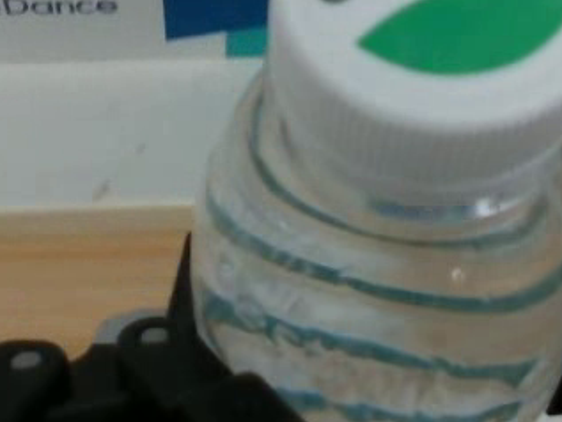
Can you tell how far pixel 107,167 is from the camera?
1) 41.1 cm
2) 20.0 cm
1)
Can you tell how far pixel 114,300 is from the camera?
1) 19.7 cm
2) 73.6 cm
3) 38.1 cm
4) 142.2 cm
3)
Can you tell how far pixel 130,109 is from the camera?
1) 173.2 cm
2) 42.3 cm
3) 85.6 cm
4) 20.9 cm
2)
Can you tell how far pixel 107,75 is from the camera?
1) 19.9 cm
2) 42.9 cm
2)
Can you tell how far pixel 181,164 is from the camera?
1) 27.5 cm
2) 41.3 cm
2)
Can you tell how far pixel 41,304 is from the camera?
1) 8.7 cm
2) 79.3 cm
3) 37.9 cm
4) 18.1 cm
3)
